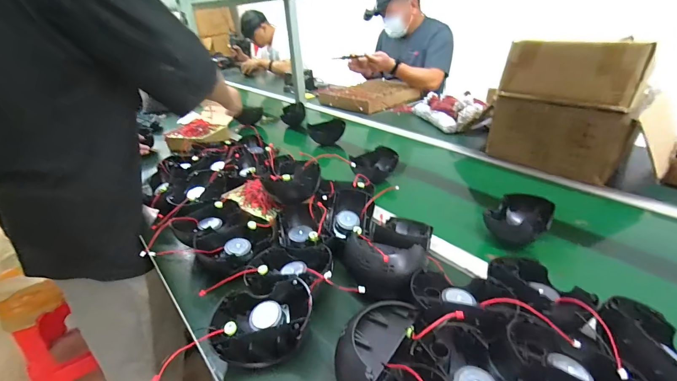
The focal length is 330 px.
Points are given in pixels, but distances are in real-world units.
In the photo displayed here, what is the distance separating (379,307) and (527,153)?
0.708 meters

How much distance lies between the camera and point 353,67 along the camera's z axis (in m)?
1.679

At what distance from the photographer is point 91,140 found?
25.07 inches

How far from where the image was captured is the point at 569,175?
32.20 inches

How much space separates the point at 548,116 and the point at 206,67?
800mm

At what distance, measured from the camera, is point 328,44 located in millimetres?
1883

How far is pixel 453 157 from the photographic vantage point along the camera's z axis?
119.4cm

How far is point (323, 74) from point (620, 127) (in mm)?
1586

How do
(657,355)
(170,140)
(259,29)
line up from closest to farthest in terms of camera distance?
(657,355), (170,140), (259,29)

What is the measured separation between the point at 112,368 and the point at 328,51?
1.744m

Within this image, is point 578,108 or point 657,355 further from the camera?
point 578,108

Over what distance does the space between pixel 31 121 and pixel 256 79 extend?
1.980 metres

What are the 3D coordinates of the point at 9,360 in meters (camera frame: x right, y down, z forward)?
(-1.261, 0.650, 1.246)

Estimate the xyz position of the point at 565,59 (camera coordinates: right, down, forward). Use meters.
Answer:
(0.519, -0.301, 0.746)

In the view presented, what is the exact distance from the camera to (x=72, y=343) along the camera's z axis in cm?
129.6

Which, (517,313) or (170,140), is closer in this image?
(517,313)

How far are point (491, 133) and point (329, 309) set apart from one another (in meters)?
0.713

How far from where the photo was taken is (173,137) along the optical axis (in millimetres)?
1044

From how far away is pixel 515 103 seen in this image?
2.772ft

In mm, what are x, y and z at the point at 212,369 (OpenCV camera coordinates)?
(-161, 229, 416)

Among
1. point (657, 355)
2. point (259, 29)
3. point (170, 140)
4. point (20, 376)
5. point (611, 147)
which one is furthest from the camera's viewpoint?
point (259, 29)

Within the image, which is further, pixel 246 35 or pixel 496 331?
pixel 246 35

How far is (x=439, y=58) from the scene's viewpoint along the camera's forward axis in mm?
1578
